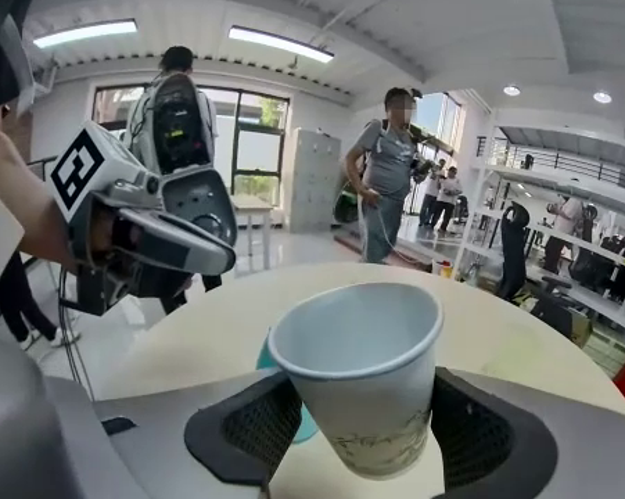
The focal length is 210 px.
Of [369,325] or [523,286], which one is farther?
[523,286]

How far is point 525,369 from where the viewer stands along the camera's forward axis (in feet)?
0.749

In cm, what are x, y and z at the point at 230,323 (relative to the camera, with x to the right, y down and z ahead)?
(-16.0, 13.7, 38.6)

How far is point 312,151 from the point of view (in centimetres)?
370.5

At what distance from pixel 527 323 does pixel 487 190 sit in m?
1.677

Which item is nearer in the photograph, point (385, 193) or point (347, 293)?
point (347, 293)

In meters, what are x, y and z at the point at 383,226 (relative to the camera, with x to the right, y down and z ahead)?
(0.487, -0.167, 1.403)

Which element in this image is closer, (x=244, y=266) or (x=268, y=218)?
(x=268, y=218)

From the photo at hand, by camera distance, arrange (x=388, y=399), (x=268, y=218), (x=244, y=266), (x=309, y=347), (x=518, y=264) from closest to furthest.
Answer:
(x=388, y=399)
(x=309, y=347)
(x=518, y=264)
(x=268, y=218)
(x=244, y=266)

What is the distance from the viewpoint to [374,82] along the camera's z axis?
3.165 m

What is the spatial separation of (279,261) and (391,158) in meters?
1.949

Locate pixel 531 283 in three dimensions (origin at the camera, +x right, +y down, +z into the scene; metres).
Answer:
(1.811, 0.252, 1.143)

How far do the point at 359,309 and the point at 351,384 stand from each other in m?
0.044

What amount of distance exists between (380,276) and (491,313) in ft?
1.144

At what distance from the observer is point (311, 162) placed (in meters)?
3.769

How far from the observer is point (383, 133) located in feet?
4.098

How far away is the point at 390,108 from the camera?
4.137 feet

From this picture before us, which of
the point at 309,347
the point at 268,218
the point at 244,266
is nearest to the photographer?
the point at 309,347

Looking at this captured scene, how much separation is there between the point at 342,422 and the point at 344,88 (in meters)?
4.913

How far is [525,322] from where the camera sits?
0.371 metres

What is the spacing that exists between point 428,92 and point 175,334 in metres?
3.735

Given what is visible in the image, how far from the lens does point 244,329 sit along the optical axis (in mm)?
373

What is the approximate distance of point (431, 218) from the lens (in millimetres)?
4543
